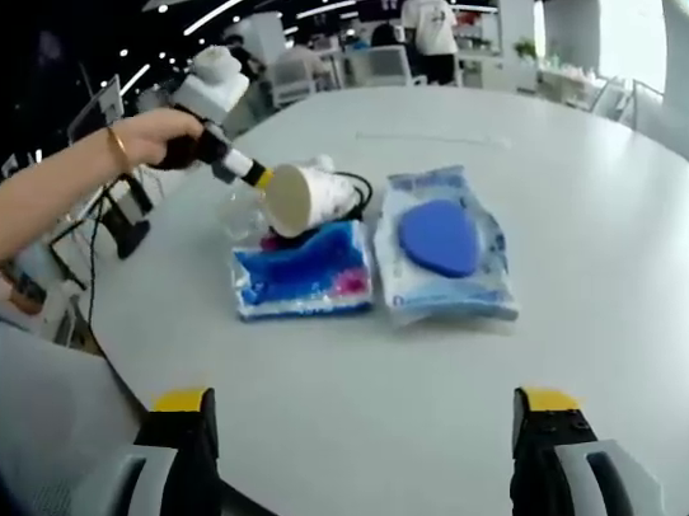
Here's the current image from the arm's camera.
Someone faces the lens and wants the wipes pack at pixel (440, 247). Starting from the paper cup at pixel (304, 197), which way should they reach, their left or right? Left
Copying the photo's arrangement of the paper cup and the wipes pack onto a shelf, which side would the paper cup occupy, left or right? Left
